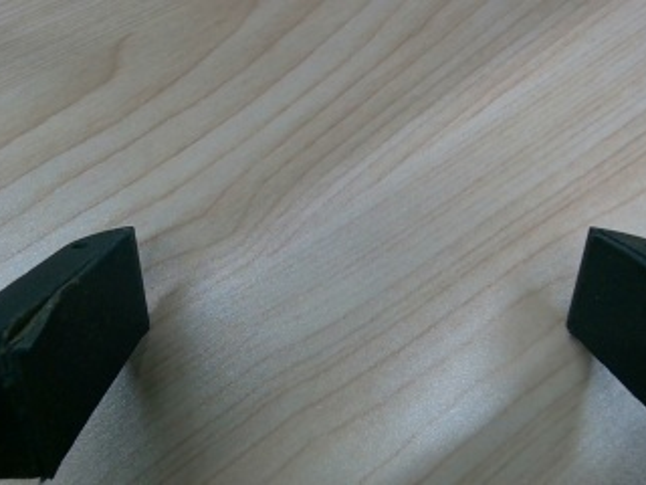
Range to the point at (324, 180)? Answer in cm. Its depth is about 13.5 cm.
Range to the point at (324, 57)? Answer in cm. Its depth is about 15.3 cm.
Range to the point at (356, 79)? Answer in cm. Its depth is about 15.0 cm.
